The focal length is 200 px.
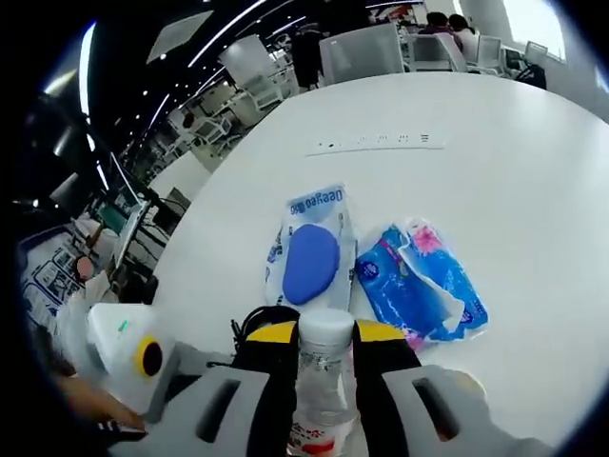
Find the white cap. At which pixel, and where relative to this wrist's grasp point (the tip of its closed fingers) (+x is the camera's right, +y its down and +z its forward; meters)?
(326, 327), offset (-0.009, -0.004, -0.028)

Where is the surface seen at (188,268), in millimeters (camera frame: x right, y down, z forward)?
(-314, 86, 393)

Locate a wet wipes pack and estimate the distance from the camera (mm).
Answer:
(311, 263), 252 mm

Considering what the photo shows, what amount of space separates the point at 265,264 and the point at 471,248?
0.950ft

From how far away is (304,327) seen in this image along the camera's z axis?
101mm

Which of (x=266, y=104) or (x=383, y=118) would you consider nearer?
(x=383, y=118)

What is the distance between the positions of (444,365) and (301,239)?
239 mm

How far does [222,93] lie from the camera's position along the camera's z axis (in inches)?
157.92

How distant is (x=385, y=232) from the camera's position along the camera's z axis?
0.670 feet

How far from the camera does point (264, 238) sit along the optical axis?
0.34 meters

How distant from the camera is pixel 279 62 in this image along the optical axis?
322.9cm

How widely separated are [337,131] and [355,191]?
0.761 feet

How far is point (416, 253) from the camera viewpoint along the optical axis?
17.7 cm

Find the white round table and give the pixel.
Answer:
[495, 170]

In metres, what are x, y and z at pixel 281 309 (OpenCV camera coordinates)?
(-0.048, 0.091, 0.221)

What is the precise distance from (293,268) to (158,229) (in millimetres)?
1746

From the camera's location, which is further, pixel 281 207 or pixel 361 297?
pixel 281 207

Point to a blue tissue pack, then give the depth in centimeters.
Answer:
(420, 286), 15.6 centimeters

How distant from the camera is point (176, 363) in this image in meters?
0.10

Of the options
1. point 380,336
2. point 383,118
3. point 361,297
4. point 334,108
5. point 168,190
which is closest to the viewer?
point 380,336

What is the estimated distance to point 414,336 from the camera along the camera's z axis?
157 millimetres
